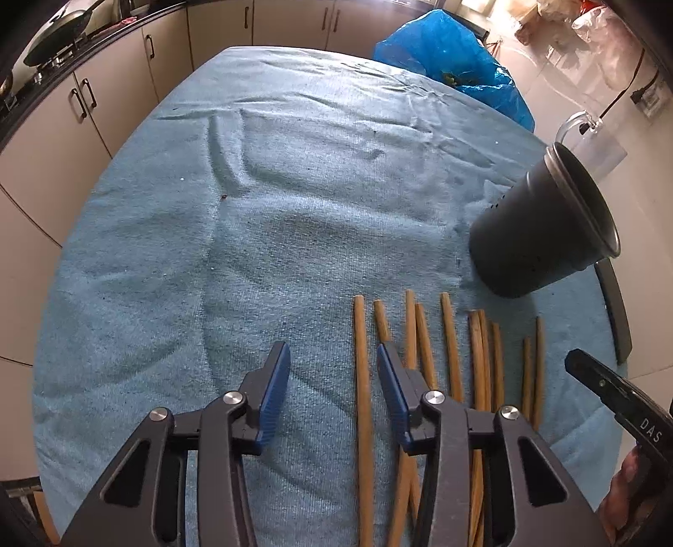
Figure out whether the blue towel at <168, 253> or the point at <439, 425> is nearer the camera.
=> point at <439, 425>
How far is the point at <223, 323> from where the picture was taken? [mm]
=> 129
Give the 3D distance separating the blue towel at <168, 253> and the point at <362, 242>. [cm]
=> 12.3
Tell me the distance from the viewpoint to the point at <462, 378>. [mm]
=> 142
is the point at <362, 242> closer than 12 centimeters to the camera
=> No.
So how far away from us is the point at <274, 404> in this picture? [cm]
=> 8.7
